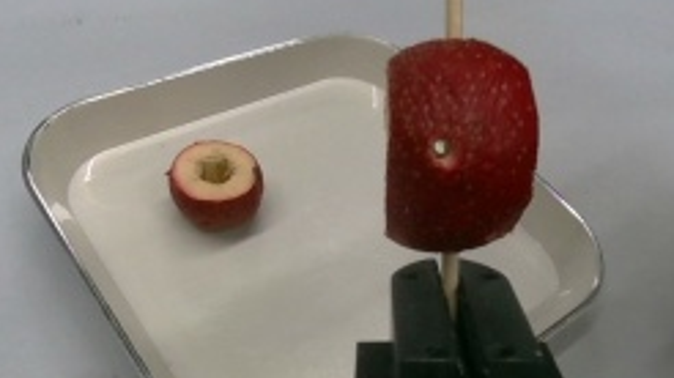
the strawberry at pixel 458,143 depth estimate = 8 cm
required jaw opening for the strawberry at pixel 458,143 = 2 cm
